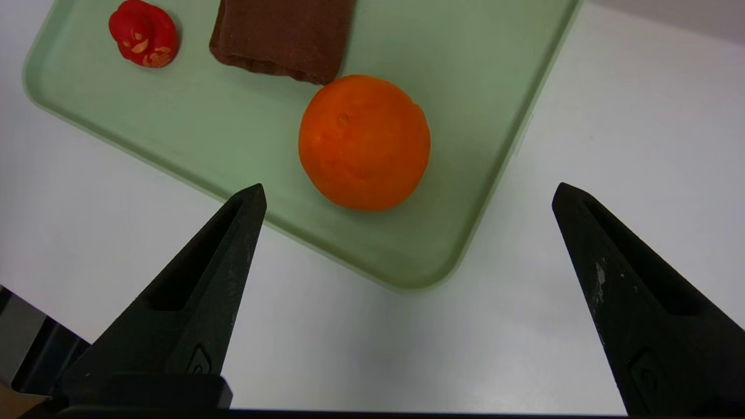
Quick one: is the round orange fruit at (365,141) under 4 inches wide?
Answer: yes
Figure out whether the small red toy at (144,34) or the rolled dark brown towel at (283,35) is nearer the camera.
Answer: the rolled dark brown towel
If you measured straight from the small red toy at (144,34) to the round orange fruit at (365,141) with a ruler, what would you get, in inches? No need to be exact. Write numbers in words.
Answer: eight inches
